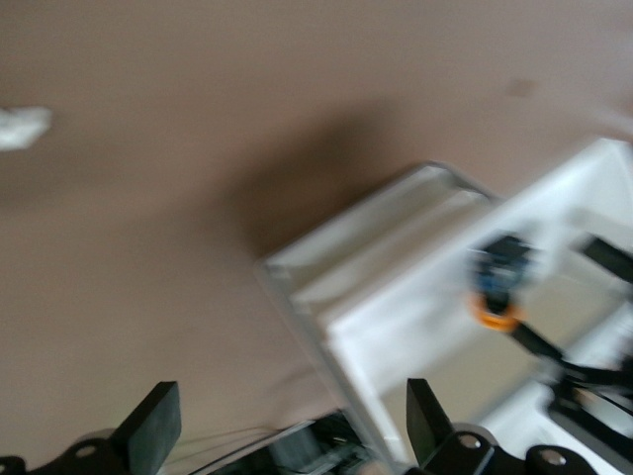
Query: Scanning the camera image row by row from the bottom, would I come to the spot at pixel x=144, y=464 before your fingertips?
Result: yes
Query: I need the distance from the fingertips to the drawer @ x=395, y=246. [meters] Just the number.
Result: 0.299
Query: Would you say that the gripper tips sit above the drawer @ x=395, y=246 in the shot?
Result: no
